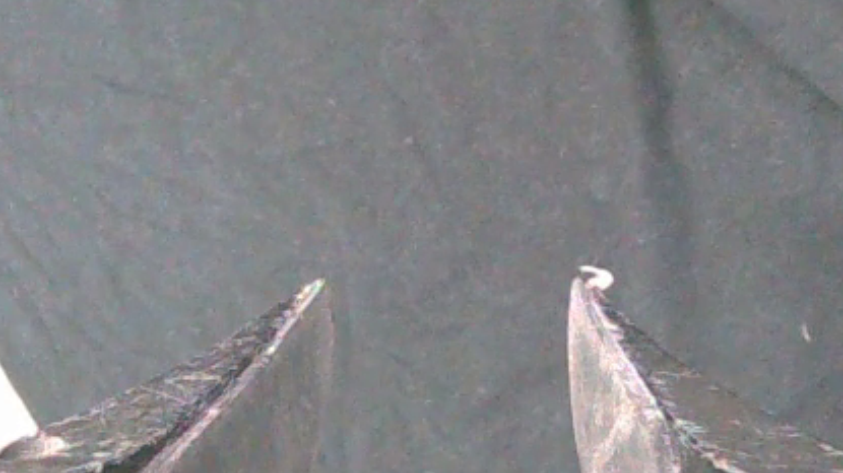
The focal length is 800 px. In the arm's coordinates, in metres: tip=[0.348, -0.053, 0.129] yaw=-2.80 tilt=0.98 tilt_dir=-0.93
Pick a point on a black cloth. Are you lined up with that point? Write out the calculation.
Black cloth: at (204, 17)
Going straight down, the gripper lands at: (610, 278)
Offset right in the picture ~ -0.170 m
Offset up in the picture ~ 0.105 m
Picture right, in the arm's axes = (cos(yaw), sin(yaw)) = (cos(-2.80), sin(-2.80)) = (-0.942, -0.335)
Picture up, in the arm's axes = (-sin(yaw), cos(yaw)) = (0.335, -0.942)
Move = offset right * picture right + offset up * picture up = -0.170 * (-0.942, -0.335) + 0.105 * (0.335, -0.942) = (0.195, -0.042) m
Goal = tip + move = (0.348, -0.053) + (0.195, -0.042) = (0.543, -0.095) m
Distance to move = sqrt(0.195**2 + (-0.042)**2) = 0.199 m
Lined up (within 0.02 m)? 0.199 >= 0.02, so no
